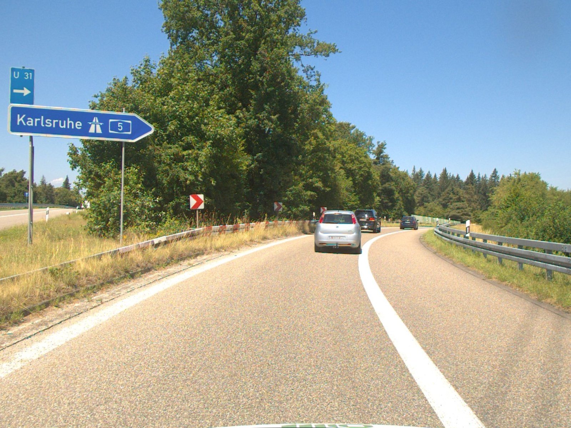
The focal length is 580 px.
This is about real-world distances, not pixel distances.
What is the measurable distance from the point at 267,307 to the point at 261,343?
7.52 feet

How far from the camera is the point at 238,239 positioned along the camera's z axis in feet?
70.9

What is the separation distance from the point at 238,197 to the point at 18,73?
16.8 meters

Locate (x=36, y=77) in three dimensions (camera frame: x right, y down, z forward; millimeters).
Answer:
(-7189, -3769, 16774)

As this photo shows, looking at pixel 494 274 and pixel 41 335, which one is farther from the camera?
pixel 494 274

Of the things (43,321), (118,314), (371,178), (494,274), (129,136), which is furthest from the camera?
(371,178)

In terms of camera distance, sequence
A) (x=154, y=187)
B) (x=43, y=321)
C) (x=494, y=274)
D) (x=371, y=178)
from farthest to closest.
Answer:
(x=371, y=178) > (x=154, y=187) > (x=494, y=274) > (x=43, y=321)

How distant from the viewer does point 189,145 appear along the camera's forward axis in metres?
26.4

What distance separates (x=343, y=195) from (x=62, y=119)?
58981 millimetres

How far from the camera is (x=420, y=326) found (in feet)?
24.4

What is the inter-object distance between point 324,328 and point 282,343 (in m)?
0.88

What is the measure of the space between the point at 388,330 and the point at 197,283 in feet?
14.9

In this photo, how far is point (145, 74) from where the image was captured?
88.4 feet

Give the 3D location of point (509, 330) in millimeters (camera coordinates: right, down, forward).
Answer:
(2899, 1435, 7419)

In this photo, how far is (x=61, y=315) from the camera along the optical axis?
7.34 m

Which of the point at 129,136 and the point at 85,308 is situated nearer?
the point at 85,308

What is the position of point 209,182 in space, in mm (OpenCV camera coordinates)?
(-3503, -1401, 26554)

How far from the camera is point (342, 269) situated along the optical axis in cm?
1404

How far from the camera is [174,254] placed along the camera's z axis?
1474 cm

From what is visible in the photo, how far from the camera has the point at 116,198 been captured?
18.9m

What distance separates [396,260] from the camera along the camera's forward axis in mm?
17215

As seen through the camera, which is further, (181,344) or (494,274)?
(494,274)

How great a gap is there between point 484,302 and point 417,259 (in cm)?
851
